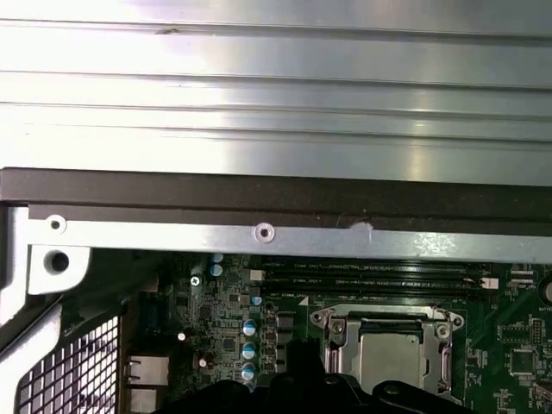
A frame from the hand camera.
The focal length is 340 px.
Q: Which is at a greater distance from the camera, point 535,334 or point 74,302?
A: point 535,334
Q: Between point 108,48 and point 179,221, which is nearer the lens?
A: point 179,221
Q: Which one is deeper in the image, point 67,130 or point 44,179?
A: point 67,130
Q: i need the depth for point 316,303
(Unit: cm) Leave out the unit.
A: 22.8
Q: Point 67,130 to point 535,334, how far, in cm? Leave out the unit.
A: 36.5
